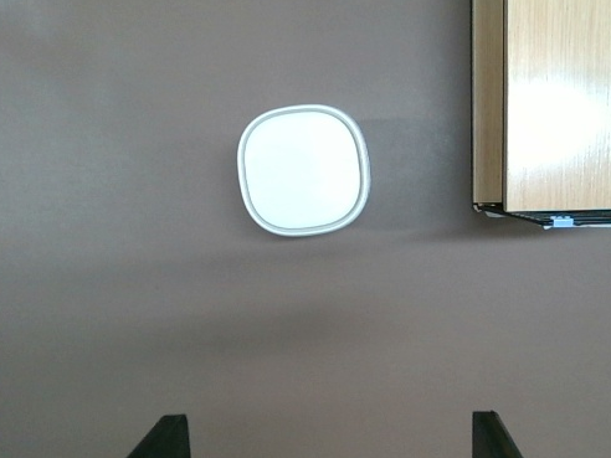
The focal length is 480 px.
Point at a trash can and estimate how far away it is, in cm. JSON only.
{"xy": [304, 171], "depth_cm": 48.3}
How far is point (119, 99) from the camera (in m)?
0.609
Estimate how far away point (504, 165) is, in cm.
45.9
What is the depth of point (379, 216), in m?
0.624
